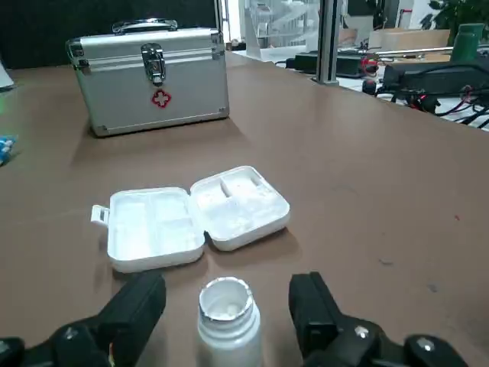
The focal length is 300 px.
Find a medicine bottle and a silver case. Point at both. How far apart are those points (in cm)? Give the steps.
Medicine bottle: pixel (227, 328), depth ~ 13.6 cm
Silver case: pixel (152, 76), depth ~ 49.1 cm
Gap across the image ~ 29.0 cm
Depth gap = 49.1 - 13.6 = 35.5 cm
Total distance = sqrt(gap across the image**2 + depth gap**2) = sqrt(29.0**2 + 35.5**2) = 45.8 cm
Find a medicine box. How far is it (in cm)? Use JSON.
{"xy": [195, 218], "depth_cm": 27.4}
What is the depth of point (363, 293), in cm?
20.7
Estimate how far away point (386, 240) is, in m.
0.254
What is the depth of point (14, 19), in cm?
141.0
